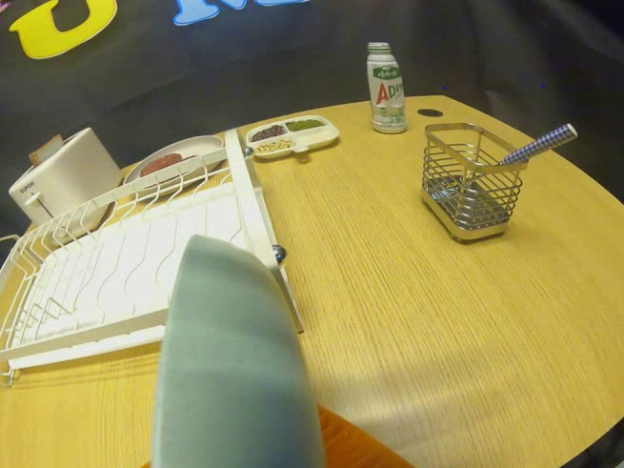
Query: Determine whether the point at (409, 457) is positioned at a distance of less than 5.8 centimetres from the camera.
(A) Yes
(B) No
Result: B
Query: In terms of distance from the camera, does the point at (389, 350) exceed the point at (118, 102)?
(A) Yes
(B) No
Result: B
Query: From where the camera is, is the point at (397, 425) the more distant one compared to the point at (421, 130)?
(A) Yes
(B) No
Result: B
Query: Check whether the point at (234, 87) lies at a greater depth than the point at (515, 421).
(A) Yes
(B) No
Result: A
